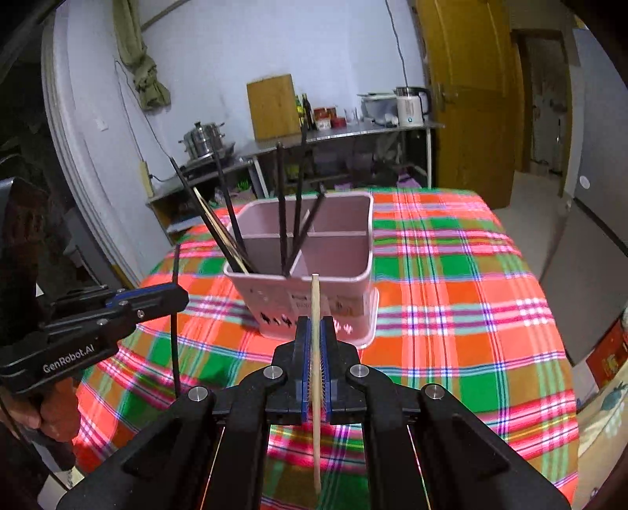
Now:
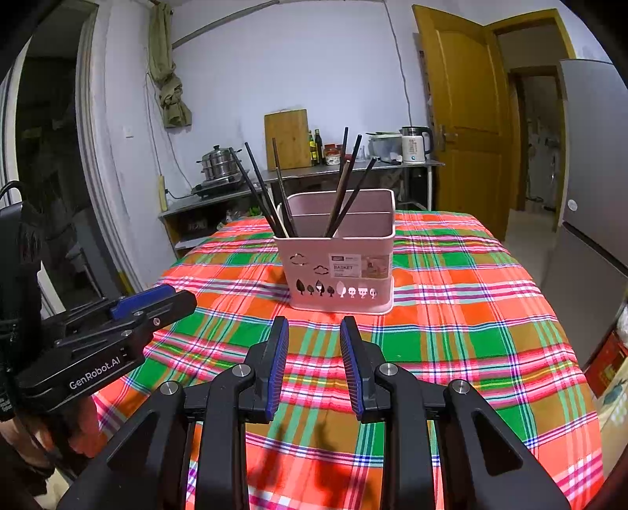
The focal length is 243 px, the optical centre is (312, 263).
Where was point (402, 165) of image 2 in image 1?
[398, 128]
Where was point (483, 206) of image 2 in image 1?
[487, 170]
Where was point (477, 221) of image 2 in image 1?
[483, 204]
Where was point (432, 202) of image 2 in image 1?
[432, 165]
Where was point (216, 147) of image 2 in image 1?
[197, 124]
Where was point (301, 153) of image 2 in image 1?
[289, 120]
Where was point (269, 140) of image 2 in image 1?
[253, 109]
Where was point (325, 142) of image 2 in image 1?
[314, 107]
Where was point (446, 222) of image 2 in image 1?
[447, 205]
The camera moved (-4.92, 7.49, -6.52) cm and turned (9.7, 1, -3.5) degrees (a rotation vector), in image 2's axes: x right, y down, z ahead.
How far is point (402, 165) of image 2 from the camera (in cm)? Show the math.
Same point in image 1: (398, 128)
Lens distortion: too large to triangulate
Depth by eye ~ 127.5 cm
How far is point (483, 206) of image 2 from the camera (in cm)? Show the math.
Same point in image 1: (487, 170)
Lens distortion: too large to triangulate
Depth by eye ~ 153.4 cm
